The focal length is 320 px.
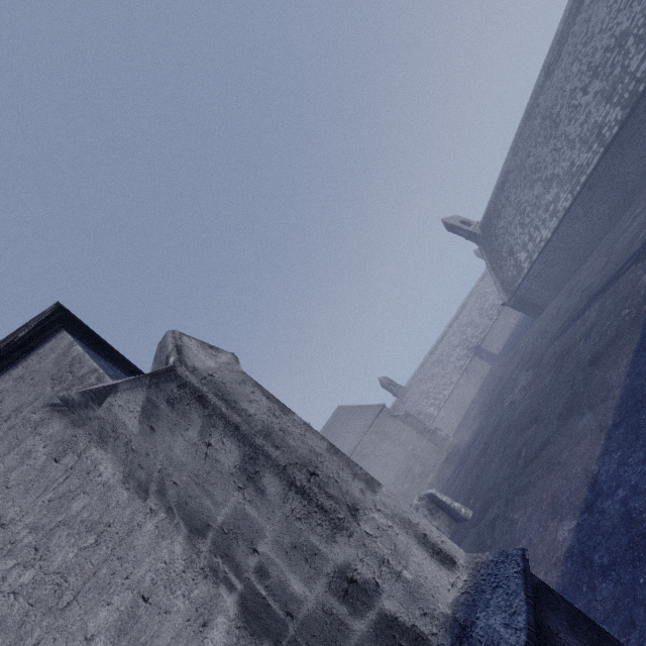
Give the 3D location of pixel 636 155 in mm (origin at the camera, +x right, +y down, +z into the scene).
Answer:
(17708, -9439, 18250)

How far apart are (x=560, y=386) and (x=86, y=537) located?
1466 cm

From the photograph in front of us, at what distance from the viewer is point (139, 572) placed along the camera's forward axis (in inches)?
104

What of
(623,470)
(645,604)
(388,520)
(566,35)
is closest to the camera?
(388,520)

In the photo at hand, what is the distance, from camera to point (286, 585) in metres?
2.19

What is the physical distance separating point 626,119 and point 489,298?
41266mm

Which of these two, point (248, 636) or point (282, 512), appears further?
point (248, 636)

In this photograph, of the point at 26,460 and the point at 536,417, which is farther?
the point at 536,417

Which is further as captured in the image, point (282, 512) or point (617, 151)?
point (617, 151)

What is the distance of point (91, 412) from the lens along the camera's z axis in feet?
10.7

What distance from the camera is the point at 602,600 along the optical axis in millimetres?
4797

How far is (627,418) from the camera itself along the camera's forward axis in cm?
691

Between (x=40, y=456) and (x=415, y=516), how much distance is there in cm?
362

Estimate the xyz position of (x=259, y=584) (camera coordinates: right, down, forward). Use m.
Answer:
(-0.45, 1.87, 2.31)

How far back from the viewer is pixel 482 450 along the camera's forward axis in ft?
61.5

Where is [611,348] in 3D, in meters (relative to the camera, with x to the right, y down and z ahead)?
(8.82, 0.79, 9.88)

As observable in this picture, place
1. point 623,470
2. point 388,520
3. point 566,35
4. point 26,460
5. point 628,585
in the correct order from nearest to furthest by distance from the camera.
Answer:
1. point 388,520
2. point 26,460
3. point 628,585
4. point 623,470
5. point 566,35

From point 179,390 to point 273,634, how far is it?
6.14 ft

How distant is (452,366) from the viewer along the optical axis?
4859cm

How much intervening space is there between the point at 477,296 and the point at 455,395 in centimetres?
2298

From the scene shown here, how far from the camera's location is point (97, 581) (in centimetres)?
264

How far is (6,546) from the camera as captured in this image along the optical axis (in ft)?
9.29

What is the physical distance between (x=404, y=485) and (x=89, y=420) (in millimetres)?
31670
